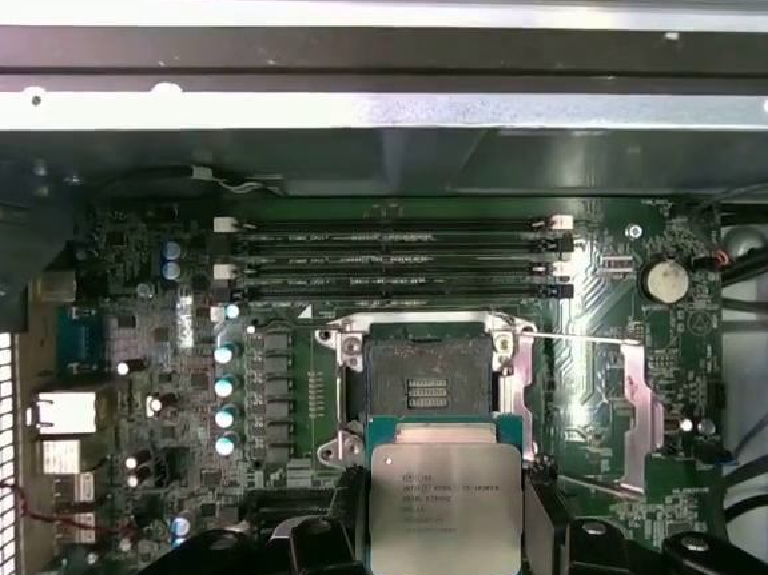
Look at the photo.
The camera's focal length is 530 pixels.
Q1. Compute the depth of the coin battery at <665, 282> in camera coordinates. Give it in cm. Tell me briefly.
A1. The coin battery at <665, 282> sits 24.8 cm from the camera.

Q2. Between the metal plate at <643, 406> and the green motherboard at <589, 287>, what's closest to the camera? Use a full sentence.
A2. Of the metal plate at <643, 406> and the green motherboard at <589, 287>, the lower depth value goes to the metal plate.

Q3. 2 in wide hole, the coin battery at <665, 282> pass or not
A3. Yes.

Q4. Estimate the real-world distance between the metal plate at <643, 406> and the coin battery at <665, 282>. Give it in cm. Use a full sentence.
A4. The distance of the metal plate at <643, 406> from the coin battery at <665, 282> is about 7.5 cm.

